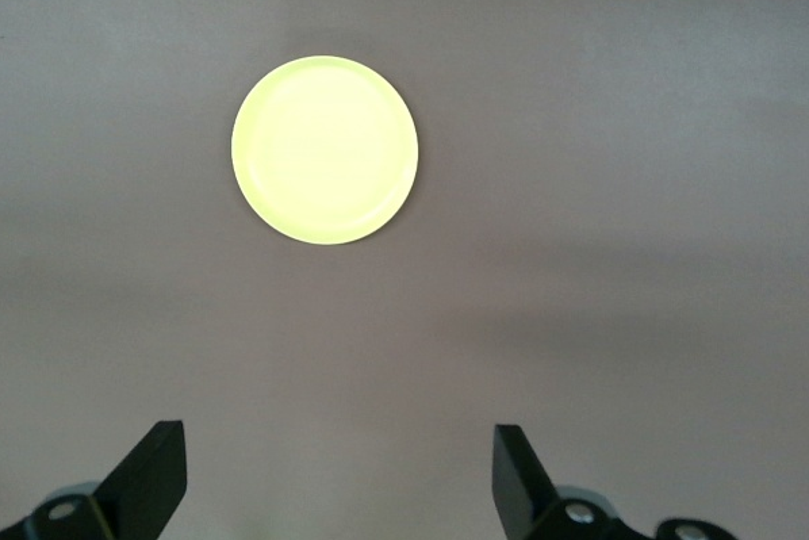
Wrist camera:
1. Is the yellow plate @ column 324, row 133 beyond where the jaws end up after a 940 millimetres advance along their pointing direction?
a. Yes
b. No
b
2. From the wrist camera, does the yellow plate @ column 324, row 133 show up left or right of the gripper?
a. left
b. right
a
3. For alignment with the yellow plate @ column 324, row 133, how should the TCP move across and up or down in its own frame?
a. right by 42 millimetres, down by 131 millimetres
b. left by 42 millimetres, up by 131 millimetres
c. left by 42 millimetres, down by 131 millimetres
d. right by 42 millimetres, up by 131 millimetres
b
